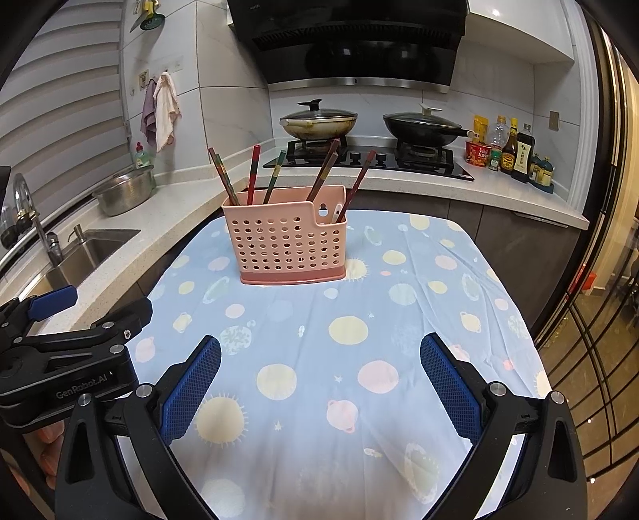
* **the surface at (359, 337) depth value:** 32.1 cm
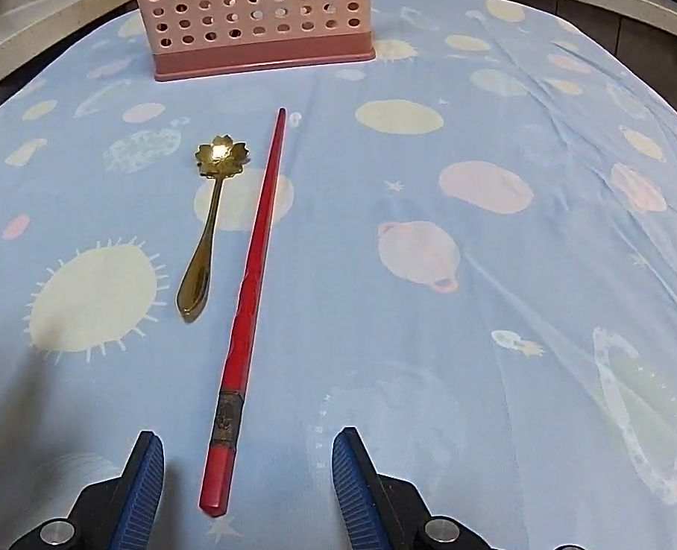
* **the blue cloth @ (505, 291) depth value:** 17.7 cm
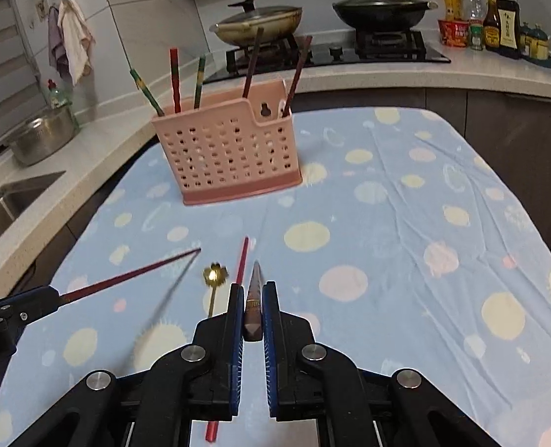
* **the surface at (177, 260) depth value:** 36.3 cm
